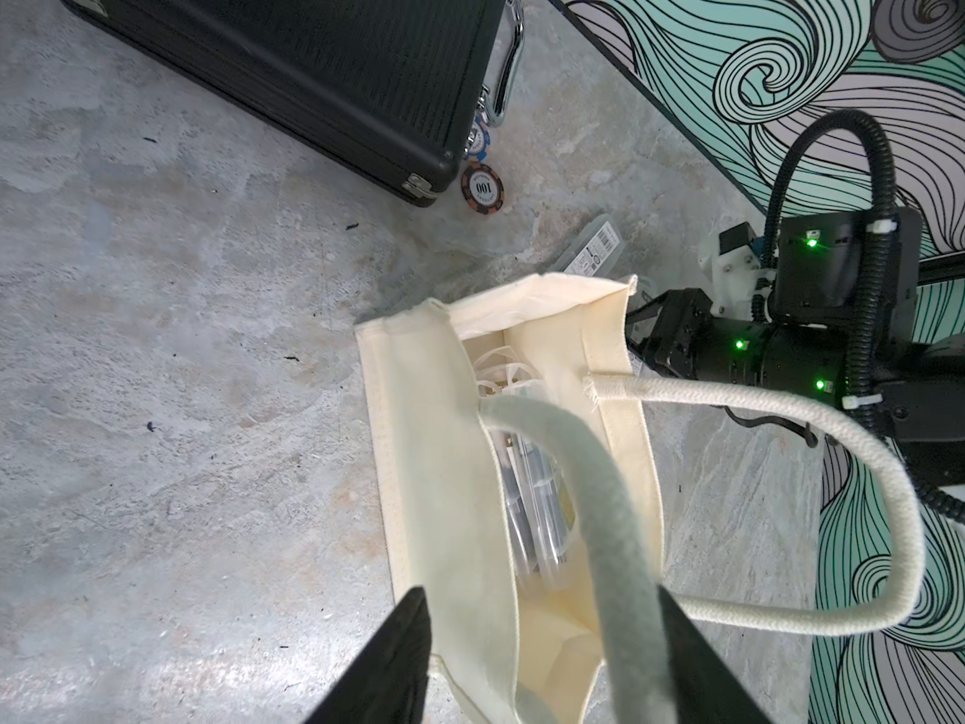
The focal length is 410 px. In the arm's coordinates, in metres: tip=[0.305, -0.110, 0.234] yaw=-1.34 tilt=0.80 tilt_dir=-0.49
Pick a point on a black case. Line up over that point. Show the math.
Black case: pixel (340, 81)
Where the gripper would land: (536, 597)
Offset right in the picture ≈ -0.027 m
Offset up in the picture ≈ 0.224 m
Picture right, in the arm's axes = (cos(yaw), sin(yaw)) = (cos(-1.34), sin(-1.34)) = (0.229, -0.973)
Picture up, in the arm's axes = (-sin(yaw), cos(yaw)) = (0.973, 0.229)
Move = offset right · picture right + offset up · picture up = -0.027 · (0.229, -0.973) + 0.224 · (0.973, 0.229) = (0.212, 0.078) m
Target = tip + move = (0.305, -0.110) + (0.212, 0.078) = (0.517, -0.032) m
Distance to move = √(0.212² + 0.078²) = 0.226 m
Lined up before moving (within 0.02 m)? 0.226 ≥ 0.02, so no
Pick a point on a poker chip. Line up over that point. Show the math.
Poker chip: pixel (481, 189)
Where the gripper would land: (536, 597)
Offset right in the picture ≈ 0.095 m (measured parallel to the ground, though from here the point appears left of the landing spot)
Offset up in the picture ≈ 0.223 m
Picture right, in the arm's axes = (cos(yaw), sin(yaw)) = (cos(-1.34), sin(-1.34)) = (0.229, -0.973)
Picture up, in the arm's axes = (-sin(yaw), cos(yaw)) = (0.973, 0.229)
Move = offset right · picture right + offset up · picture up = 0.095 · (0.229, -0.973) + 0.223 · (0.973, 0.229) = (0.239, -0.041) m
Target = tip + move = (0.305, -0.110) + (0.239, -0.041) = (0.544, -0.151) m
Distance to move = √(0.239² + (-0.041)²) = 0.242 m
Lined up before moving (within 0.02 m)? 0.242 ≥ 0.02, so no
